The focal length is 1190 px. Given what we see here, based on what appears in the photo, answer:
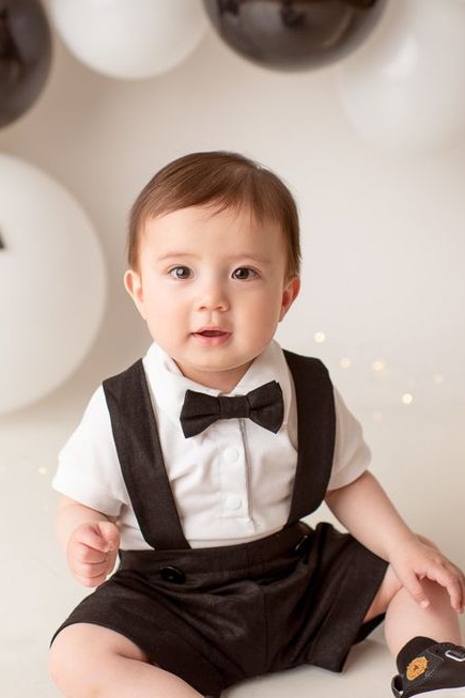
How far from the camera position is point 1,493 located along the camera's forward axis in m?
1.82

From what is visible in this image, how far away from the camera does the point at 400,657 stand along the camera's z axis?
1.23m

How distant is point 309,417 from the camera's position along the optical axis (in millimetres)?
1328

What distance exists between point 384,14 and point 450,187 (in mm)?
544

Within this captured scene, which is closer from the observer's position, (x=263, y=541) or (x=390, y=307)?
(x=263, y=541)

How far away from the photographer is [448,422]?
2.09 m

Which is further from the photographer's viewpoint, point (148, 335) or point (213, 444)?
point (148, 335)

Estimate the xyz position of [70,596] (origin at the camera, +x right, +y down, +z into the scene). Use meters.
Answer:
(-0.20, 0.31, 1.50)

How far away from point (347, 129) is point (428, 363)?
0.48 metres

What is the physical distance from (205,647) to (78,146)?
126cm

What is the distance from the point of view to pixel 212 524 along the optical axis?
1278 mm

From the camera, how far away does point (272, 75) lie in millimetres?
2235

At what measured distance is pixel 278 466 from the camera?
1.30 meters

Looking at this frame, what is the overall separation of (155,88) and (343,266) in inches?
19.7

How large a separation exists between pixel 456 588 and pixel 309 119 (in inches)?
47.9

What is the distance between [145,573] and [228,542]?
97mm

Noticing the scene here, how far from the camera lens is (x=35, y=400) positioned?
6.70ft

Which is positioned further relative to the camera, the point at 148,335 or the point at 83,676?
the point at 148,335

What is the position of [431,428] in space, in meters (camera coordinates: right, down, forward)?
(0.35, 0.14, 2.07)

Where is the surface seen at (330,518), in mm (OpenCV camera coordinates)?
(141, 244, 1718)

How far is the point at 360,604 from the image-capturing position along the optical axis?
1329mm
